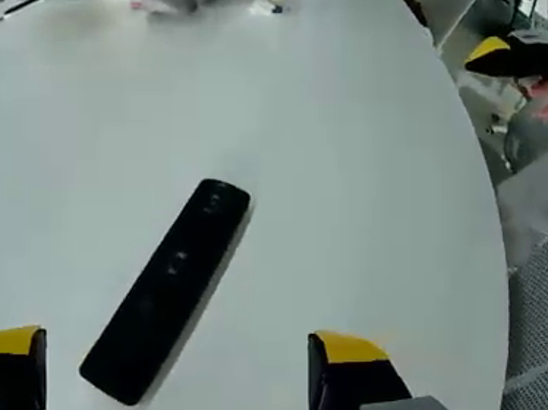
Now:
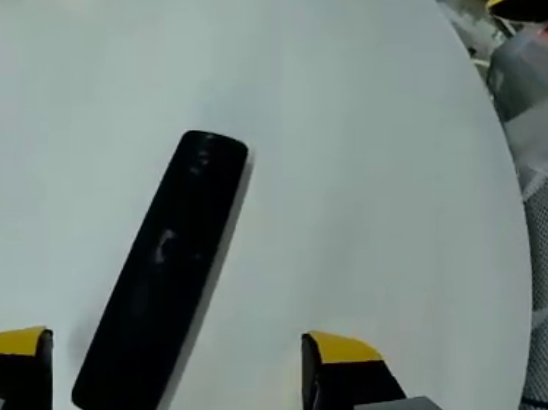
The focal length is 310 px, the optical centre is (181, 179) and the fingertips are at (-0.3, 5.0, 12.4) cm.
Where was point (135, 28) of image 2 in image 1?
[173, 85]
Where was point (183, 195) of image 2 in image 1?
[195, 227]
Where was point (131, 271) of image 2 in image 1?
[143, 282]
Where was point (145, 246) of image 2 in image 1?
[160, 262]
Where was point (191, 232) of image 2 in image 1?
[198, 254]
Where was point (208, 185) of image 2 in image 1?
[216, 221]
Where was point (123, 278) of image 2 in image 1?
[137, 286]
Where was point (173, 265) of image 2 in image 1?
[180, 279]
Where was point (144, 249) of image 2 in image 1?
[158, 264]
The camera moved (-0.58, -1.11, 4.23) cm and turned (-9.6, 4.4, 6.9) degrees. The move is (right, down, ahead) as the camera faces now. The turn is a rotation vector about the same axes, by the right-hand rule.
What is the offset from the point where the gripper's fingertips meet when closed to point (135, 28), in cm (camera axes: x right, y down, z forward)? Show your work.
Same point in image 1: (173, 85)
Lens distortion: too large to triangulate
Depth: about 24.6 cm
Right of the camera: about -4.0 cm
Down from the camera: about -13.2 cm
From the fingertips = (right, down, depth) - fingertips = (-4.0, -13.2, 24.6) - (-0.3, 5.0, 12.4) = (-3.7, -18.2, 12.2) cm
If I closed now, would that point be between the fingertips? no
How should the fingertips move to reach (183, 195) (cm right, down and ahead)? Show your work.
Same point in image 1: (195, 227)
Lens distortion: small
With the camera's turn undone = (195, 227) rotated by (9.6, -4.4, -6.9) degrees = (174, 174)
Disparity in y = 174 - 195 = -21 px
Pixels from centre = 174 - 179 = -5 px
Depth = (focal length * move down - pixels from centre * move ahead) / disparity = (310 * (-1.11) - (-5) * 4.23) / (-21) = (-344.1 - (-21.15)) / (-21) = -322.95 / (-21) = 15.4 cm
Right of the camera = (x - centre x) * depth / focal length = (183 - 181) * 15.4 / 310 = 0.1 cm
Down from the camera = (y - centre y) * depth / focal length = (195 - 179) * 15.4 / 310 = 0.8 cm
From the fingertips = (right, down, depth) - fingertips = (0.1, 0.8, 15.4) - (-0.3, 5.0, 12.4) = (0.4, -4.2, 3.0) cm
If I closed now, would that point be between the fingertips? no
